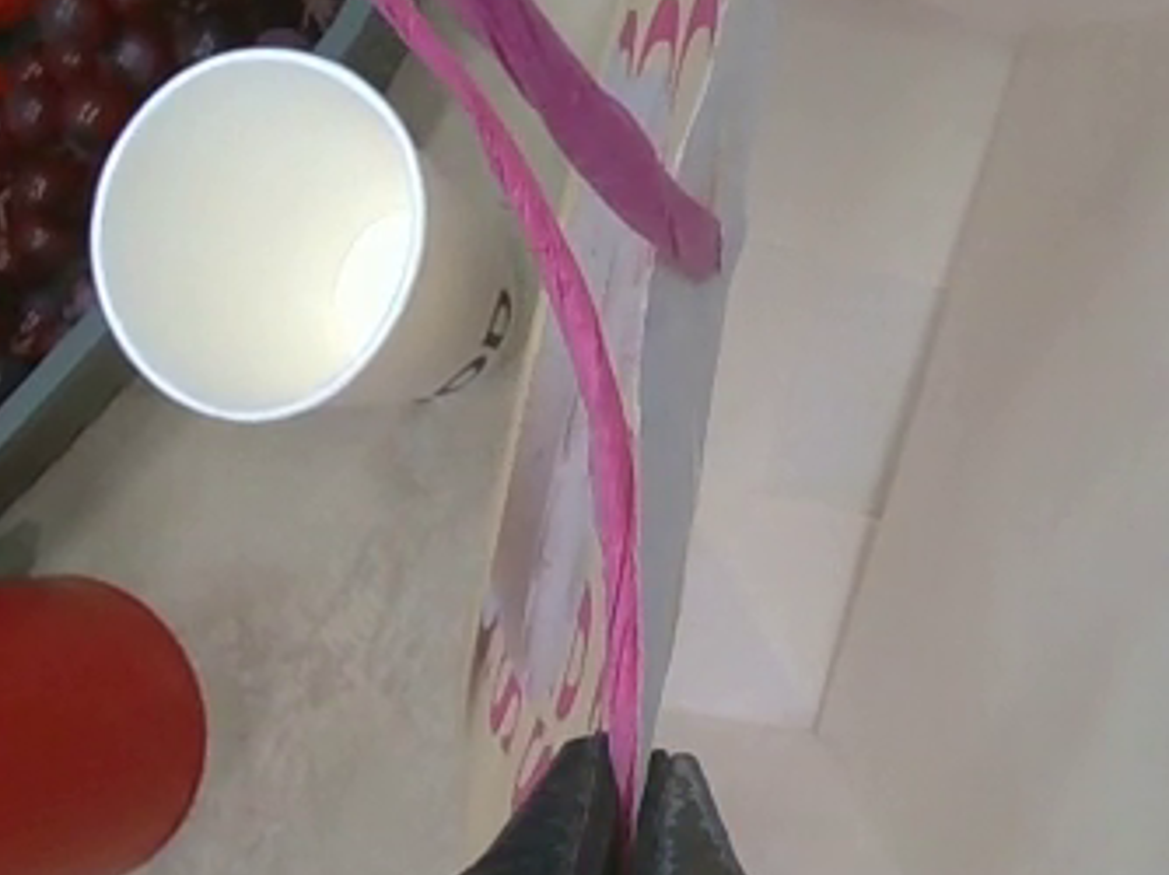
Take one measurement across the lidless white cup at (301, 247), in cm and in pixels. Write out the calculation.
Real size ≈ 8.6 cm
Opposite edges: (145, 373), (418, 154)
Size in pixels = √((418 - 145)² + (373 - 154)²) = 350 px
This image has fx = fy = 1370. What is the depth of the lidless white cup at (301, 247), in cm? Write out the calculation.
Distance from the camera = focal length · real size / size in pixels = 1370 · 8.6 / 350 = 33.7 cm
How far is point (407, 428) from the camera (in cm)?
43.8
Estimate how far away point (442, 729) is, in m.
0.438
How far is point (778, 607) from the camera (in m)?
0.397
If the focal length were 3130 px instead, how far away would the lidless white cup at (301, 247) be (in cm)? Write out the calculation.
Distance from the camera = focal length · real size / size in pixels = 3130 · 8.6 / 350 = 76.9 cm
